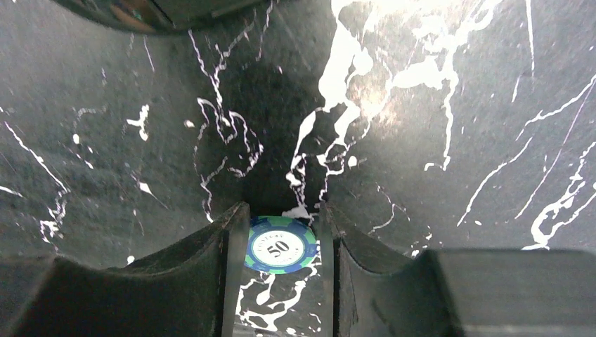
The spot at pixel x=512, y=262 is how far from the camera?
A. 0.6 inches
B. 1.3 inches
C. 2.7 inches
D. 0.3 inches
B. 1.3 inches
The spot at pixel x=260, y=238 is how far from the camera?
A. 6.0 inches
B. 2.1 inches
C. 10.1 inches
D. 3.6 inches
A. 6.0 inches
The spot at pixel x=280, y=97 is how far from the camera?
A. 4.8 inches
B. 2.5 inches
A. 4.8 inches
